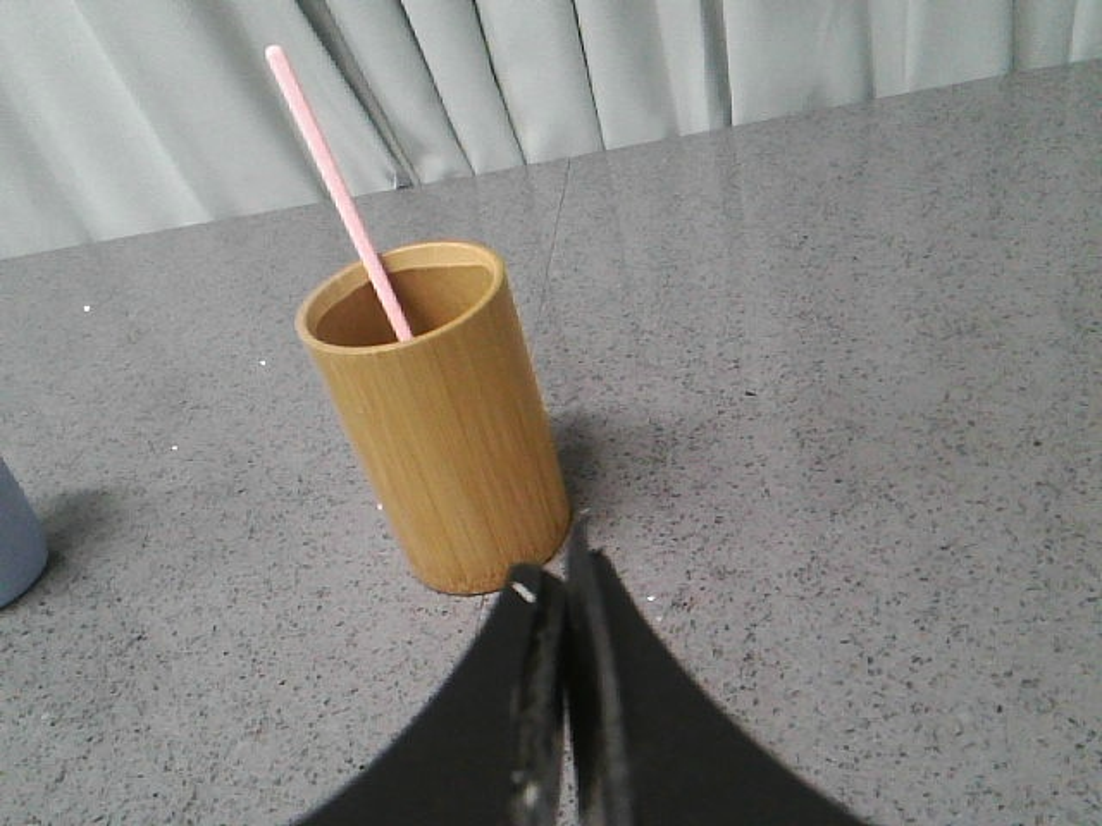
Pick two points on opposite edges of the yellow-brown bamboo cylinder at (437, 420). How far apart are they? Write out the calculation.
Physical size ~ 7.6 cm
Endpoints: (360, 457), (534, 375)
Size in the image = sqrt((534 - 360)**2 + (457 - 375)**2) = 192 px
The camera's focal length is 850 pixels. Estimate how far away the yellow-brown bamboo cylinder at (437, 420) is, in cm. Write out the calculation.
Depth = focal length * physical size / size in the image = 850 * 7.6 / 192 = 33.6 cm
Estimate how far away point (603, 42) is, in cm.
68.2
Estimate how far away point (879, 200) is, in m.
0.560
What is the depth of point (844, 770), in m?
0.275
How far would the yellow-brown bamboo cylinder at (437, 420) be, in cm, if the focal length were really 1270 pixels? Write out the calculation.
Depth = focal length * physical size / size in the image = 1270 * 7.6 / 192 = 50.3 cm
